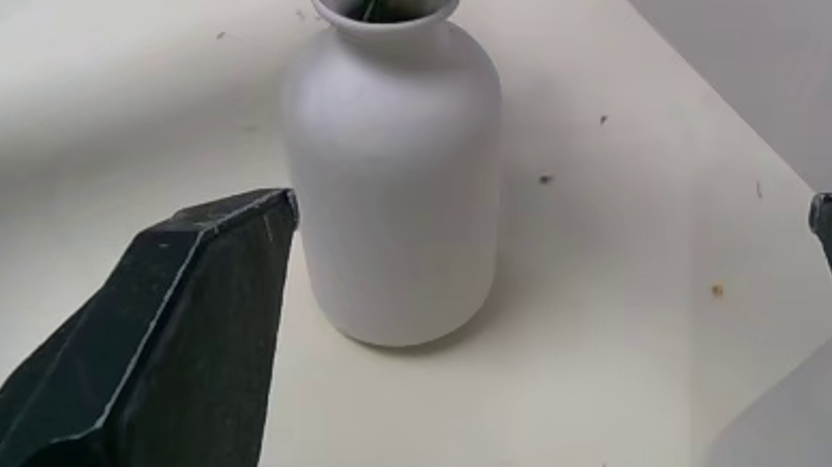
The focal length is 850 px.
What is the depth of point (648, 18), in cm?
49.7
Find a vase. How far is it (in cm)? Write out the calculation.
Location: (393, 103)
Edge pixels: (288, 149), (498, 149)
Size in the image = 498 − 288 = 210 px
Physical size ≈ 6.7 cm
Distance from the camera = focal length × physical size / size in the image = 850 × 6.7 / 210 = 27.1 cm
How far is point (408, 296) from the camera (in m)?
0.30
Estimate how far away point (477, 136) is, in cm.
26.7
